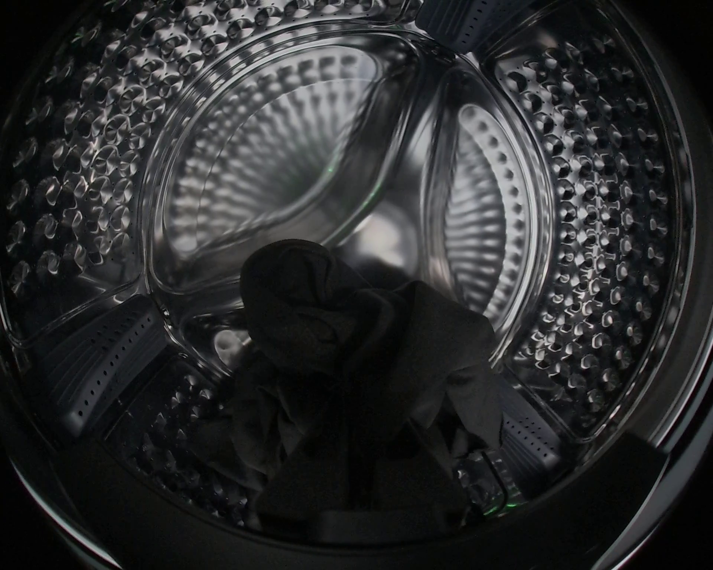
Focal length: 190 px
<question>What's the camera's distance to the surface at (188, 323)?
A) 13 inches B) 7 inches</question>
<answer>B</answer>
<question>What's the camera's distance to the surface at (333, 175)?
A) 6 inches B) 3 inches</question>
<answer>A</answer>
<question>What's the camera's distance to the surface at (311, 150)?
A) 10 inches B) 3 inches C) 2 inches D) 5 inches</question>
<answer>D</answer>
<question>What's the camera's distance to the surface at (200, 232)?
A) 2 inches B) 6 inches C) 4 inches</question>
<answer>B</answer>
<question>What's the camera's distance to the surface at (196, 259)?
A) 6 inches B) 4 inches</question>
<answer>A</answer>
<question>What's the camera's distance to the surface at (257, 238)?
A) 3 inches B) 12 inches C) 6 inches</question>
<answer>C</answer>
<question>camera to the surface at (210, 305) distance pls
A) 14 inches B) 7 inches C) 29 inches</question>
<answer>B</answer>
<question>Not the pixel distance, the real one: how far is the surface at (188, 323) from the surface at (210, 305)?
A) 2 inches B) 3 inches</question>
<answer>A</answer>
